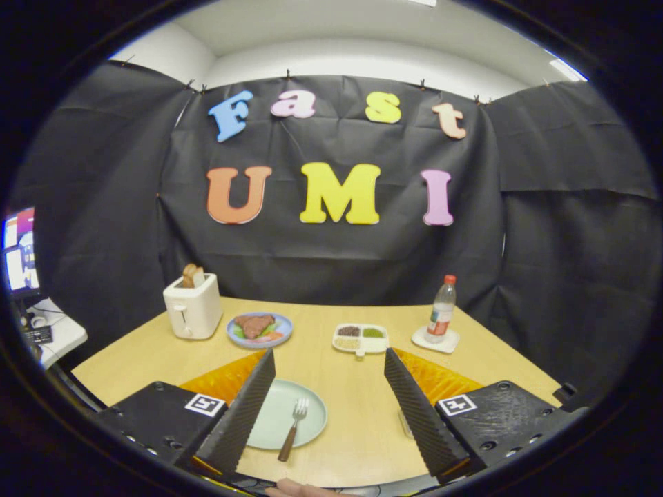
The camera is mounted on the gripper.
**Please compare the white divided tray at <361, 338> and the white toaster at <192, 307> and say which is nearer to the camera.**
The closer one is the white toaster.

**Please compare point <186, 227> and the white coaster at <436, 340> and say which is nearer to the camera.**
The closer one is the white coaster at <436, 340>.

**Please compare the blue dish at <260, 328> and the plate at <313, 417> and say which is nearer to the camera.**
The closer one is the plate.

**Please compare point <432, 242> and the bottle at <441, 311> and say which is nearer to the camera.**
The closer one is the bottle at <441, 311>.

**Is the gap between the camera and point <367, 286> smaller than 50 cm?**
No.

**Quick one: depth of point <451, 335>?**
The camera is 56.6 cm from point <451, 335>.

